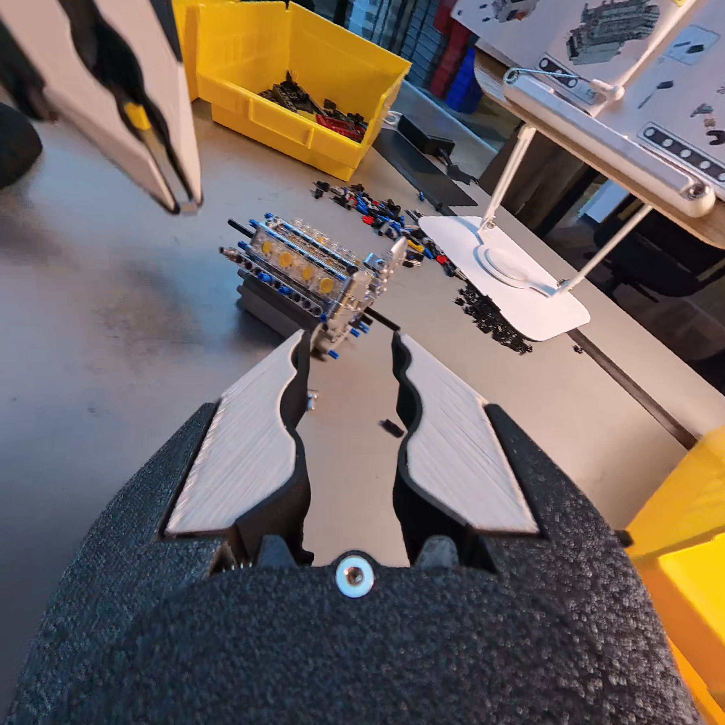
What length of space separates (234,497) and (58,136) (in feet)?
1.38

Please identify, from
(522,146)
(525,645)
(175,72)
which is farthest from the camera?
(522,146)

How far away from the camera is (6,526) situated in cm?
13.4

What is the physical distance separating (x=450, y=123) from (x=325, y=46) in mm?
4227

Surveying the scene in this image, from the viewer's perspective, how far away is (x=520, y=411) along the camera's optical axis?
28.6 cm

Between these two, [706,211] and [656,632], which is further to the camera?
[706,211]

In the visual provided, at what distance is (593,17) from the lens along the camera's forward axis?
27.4 centimetres

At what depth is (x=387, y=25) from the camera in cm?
469.5

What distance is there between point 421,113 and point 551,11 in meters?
4.27

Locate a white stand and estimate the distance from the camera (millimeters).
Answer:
(507, 272), 413 millimeters

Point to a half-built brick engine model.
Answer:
(303, 276)

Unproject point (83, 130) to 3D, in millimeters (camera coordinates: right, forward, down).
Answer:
(-134, 155, -111)

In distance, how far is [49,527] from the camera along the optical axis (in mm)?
138

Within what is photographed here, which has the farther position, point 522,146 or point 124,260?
point 522,146

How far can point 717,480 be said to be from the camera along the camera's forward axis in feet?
0.71

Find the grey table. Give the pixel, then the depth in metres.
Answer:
(94,318), 0.205 metres

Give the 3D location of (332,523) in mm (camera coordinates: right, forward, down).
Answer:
(-17, 179, 91)

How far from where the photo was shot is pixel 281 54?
53.3cm

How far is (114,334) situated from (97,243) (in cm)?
9.1

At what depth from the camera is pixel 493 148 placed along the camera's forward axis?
390.8 centimetres
